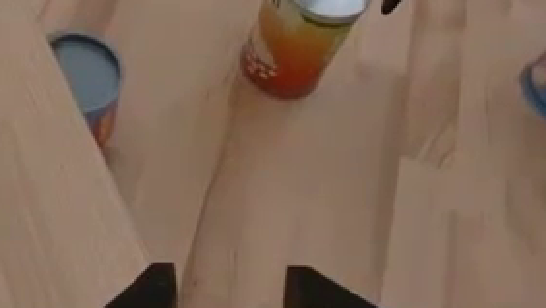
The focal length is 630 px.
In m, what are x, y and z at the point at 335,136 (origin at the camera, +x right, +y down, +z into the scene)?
(0.047, -0.013, 0.506)

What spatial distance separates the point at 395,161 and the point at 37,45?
31.1cm

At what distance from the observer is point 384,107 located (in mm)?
536

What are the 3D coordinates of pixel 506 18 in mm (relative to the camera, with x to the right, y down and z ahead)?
(217, -127, 636)

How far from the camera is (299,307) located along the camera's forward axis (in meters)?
0.096

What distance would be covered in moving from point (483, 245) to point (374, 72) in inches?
6.46

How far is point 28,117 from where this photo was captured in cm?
27.1

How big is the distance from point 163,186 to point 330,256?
0.129 meters

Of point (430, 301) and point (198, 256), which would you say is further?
point (430, 301)

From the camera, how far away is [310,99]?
515 mm

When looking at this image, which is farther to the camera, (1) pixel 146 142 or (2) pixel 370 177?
(2) pixel 370 177

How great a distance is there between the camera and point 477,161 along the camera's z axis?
54.1 centimetres

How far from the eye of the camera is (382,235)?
1.571 feet

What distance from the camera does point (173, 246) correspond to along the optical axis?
0.419 metres

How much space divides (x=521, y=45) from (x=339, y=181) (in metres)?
0.255

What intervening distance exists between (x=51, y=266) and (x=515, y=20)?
53.5 centimetres

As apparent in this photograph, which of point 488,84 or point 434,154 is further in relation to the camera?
point 488,84

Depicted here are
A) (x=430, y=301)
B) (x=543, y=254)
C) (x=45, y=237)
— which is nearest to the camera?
(x=45, y=237)

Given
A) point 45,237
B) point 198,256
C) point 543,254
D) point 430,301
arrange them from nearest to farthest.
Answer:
point 45,237 < point 198,256 < point 430,301 < point 543,254

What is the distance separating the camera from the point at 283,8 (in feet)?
1.417

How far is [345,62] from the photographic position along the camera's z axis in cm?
54.5

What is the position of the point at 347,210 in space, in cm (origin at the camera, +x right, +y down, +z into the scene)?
(5.4, 4.2, 47.8)

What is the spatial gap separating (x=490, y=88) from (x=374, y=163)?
0.151m
